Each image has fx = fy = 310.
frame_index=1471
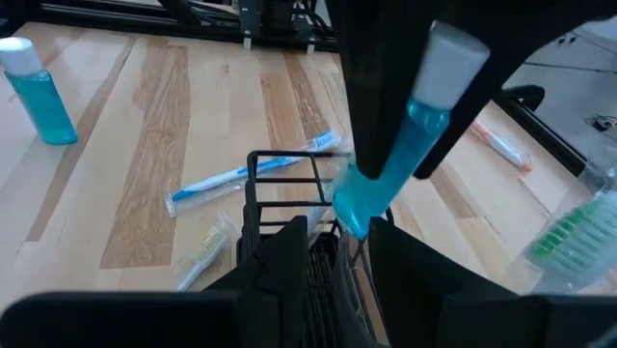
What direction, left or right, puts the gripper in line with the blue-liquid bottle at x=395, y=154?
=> Right.
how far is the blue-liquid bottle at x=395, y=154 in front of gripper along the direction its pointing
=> 16 millimeters.
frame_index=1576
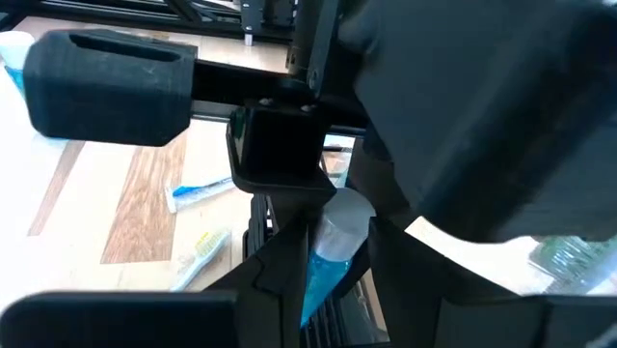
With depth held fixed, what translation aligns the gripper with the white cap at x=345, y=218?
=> 3 millimeters right and 1 millimeter up.
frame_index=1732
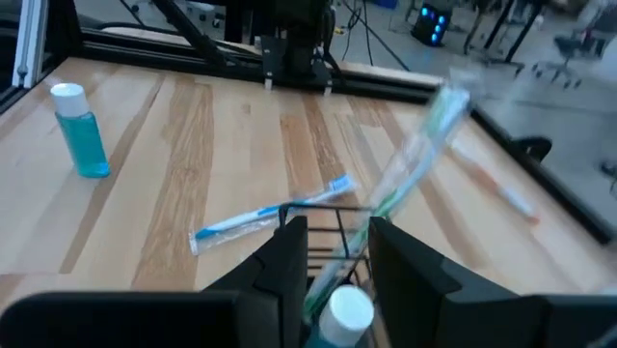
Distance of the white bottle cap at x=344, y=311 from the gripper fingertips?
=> 62 millimeters.
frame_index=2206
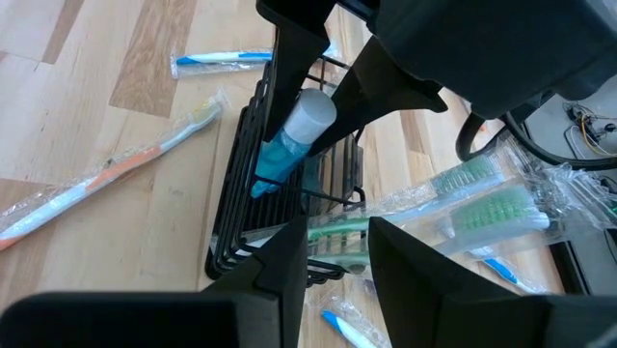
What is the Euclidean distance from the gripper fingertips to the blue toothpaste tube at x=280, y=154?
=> 78 millimeters.
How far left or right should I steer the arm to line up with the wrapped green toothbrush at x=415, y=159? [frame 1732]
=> 51 millimeters right.
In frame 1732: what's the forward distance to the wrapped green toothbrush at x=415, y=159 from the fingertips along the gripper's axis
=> 79 millimeters.
